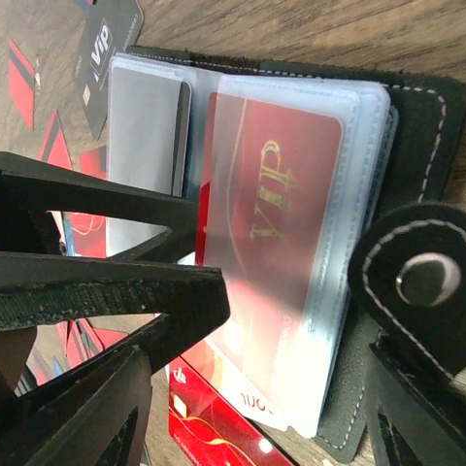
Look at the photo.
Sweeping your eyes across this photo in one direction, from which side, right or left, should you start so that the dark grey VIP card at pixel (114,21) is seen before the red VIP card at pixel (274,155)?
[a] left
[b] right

a

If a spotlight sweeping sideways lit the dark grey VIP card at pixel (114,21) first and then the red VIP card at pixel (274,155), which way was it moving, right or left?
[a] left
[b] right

b

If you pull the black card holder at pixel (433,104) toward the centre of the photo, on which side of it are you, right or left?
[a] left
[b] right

a

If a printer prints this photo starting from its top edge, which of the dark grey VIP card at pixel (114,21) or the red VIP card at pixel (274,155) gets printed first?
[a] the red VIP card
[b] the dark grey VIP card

b

